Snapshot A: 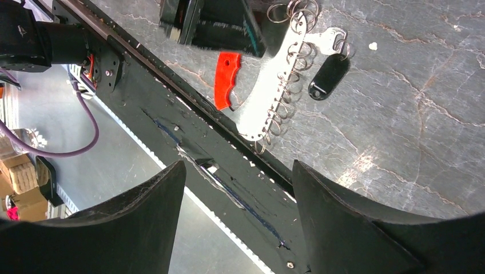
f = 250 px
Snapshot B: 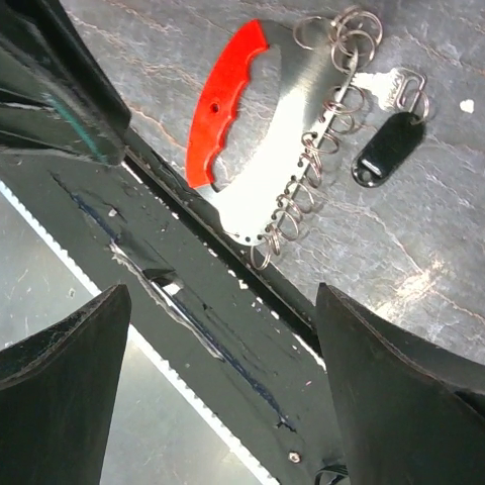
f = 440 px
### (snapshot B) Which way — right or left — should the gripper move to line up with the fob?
right

